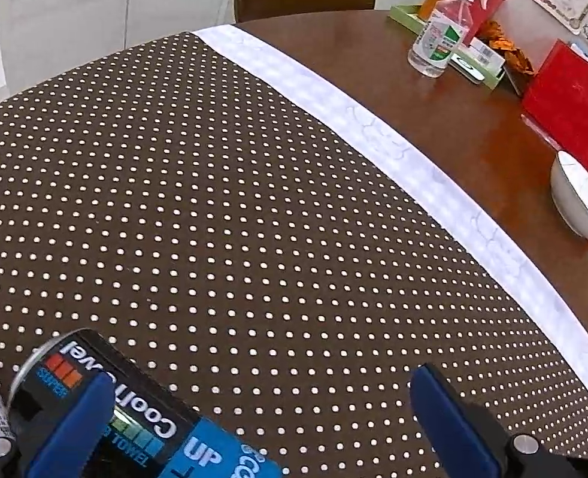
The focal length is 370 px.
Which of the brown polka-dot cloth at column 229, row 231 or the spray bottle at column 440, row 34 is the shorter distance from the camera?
The brown polka-dot cloth
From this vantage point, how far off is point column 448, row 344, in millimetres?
257 mm
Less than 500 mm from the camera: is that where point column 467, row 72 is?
No
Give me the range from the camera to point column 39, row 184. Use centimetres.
22.1 cm
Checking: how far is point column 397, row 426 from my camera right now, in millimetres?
209 mm
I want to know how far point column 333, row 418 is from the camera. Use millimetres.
200 mm
